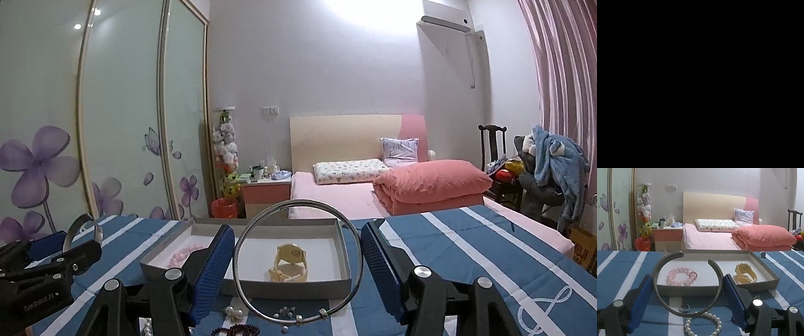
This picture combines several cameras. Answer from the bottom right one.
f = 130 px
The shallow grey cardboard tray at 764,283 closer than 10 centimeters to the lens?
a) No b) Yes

a)

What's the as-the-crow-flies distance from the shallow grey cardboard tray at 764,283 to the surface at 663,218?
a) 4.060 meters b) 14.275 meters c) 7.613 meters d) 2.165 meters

d)

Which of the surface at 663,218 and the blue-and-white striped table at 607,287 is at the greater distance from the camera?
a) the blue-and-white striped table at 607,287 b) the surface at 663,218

b)

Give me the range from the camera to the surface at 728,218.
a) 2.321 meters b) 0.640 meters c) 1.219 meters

a)

